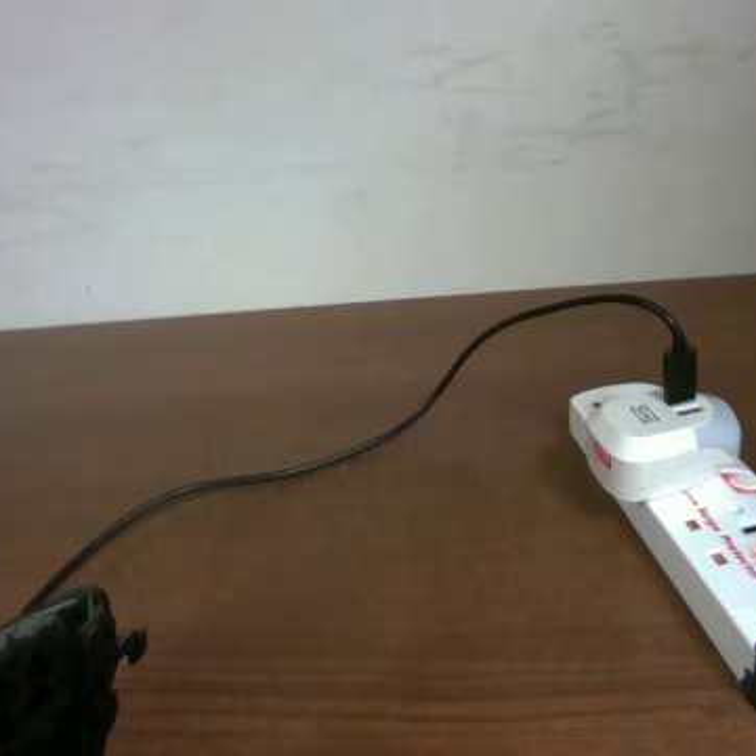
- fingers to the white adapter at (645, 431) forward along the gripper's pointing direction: 20.7 cm
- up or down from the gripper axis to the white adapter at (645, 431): down
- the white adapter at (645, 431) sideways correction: 9.2 cm right
